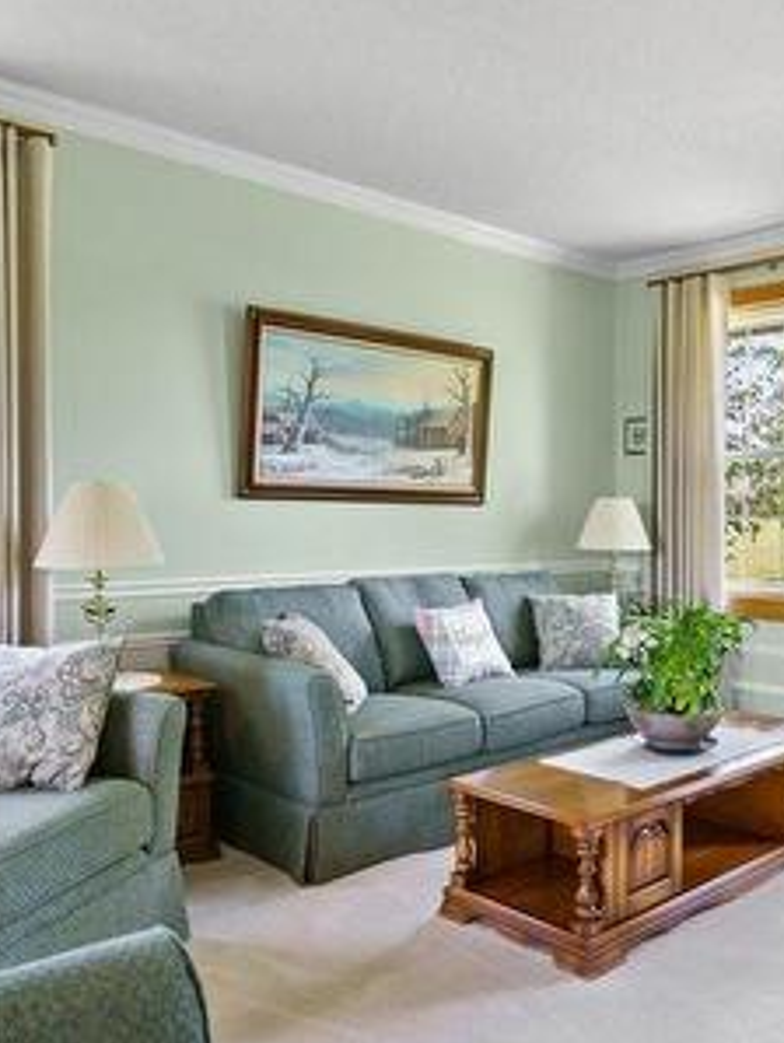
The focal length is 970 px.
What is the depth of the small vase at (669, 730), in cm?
310.0
